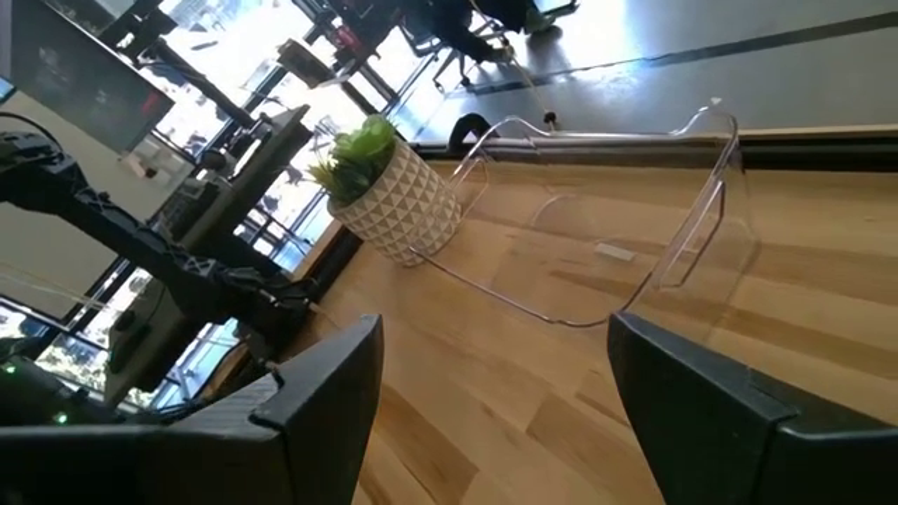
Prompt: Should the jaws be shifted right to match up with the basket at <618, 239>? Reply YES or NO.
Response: YES.

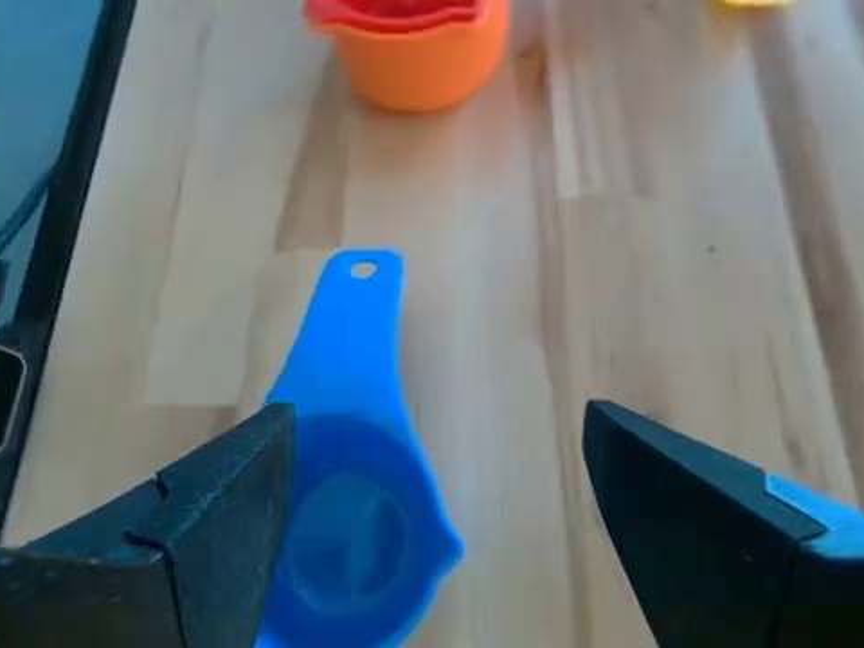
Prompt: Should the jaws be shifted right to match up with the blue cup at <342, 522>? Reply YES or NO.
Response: NO.

